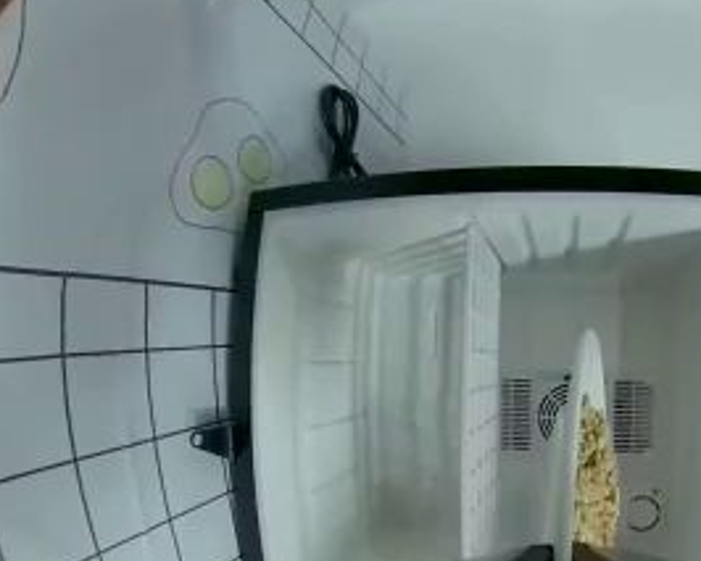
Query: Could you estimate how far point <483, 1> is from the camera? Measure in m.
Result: 0.686 m
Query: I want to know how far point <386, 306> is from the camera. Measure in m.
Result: 0.504 m
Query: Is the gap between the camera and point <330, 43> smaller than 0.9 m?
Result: Yes
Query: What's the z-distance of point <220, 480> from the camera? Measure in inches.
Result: 14.0 in
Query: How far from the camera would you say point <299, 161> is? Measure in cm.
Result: 48.7 cm
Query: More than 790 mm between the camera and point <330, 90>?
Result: No
